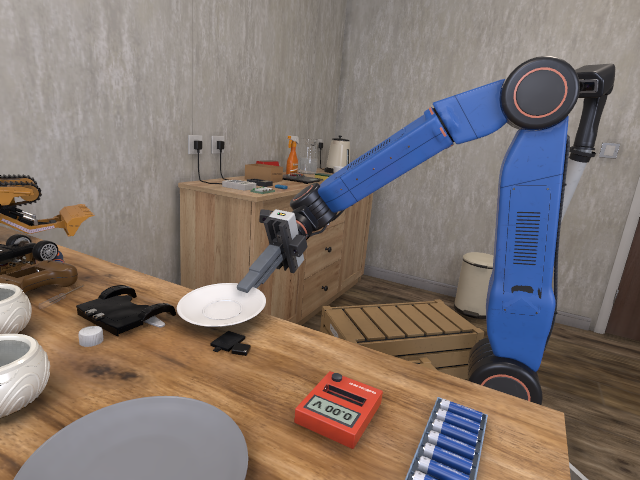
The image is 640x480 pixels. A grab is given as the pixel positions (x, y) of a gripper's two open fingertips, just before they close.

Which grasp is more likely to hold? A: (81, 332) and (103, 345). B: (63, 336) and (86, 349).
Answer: A

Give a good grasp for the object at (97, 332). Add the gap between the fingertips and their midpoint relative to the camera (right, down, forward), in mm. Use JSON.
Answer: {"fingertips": [[70, 335], [99, 350]], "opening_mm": 69, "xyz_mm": [-343, 149, 589]}

